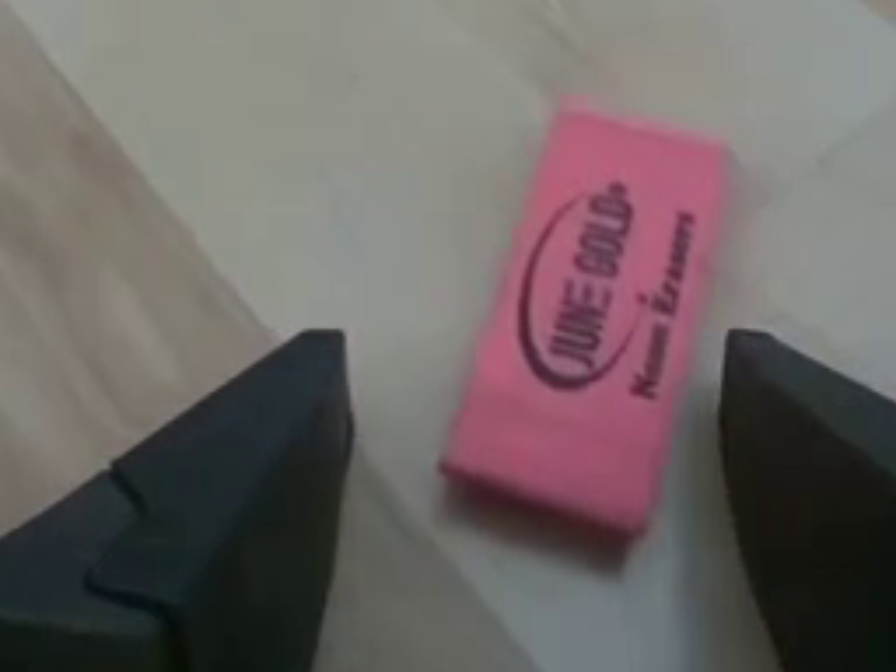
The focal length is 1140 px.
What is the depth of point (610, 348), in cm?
10.2
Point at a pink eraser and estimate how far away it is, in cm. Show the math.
Position in the image: (596, 316)
Opposite edges: (502, 285), (692, 346)
Size in the image = sqrt((692 - 502)**2 + (346 - 285)**2) = 200 px
Actual size ~ 1.8 cm
Distance = focal length * actual size / size in the image = 1140 * 1.8 / 200 = 10.3 cm
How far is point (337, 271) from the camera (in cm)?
11.3
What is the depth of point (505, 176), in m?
0.121
